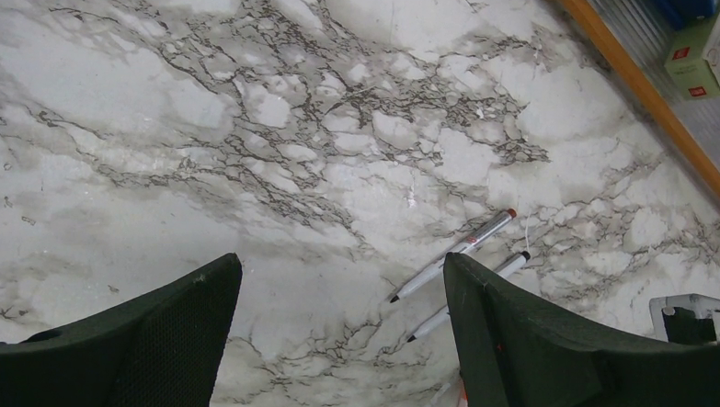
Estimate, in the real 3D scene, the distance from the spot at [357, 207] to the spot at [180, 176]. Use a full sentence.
Measured in 3D, the distance from the spot at [357, 207] to the spot at [180, 176] is 0.116 m.
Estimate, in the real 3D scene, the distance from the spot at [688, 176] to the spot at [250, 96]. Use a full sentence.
Measured in 3D, the distance from the spot at [688, 176] to the spot at [250, 96] is 0.508 m.
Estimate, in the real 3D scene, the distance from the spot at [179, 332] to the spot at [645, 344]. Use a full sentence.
Measured in 3D, the distance from the spot at [179, 332] to the spot at [645, 344] is 0.098 m.
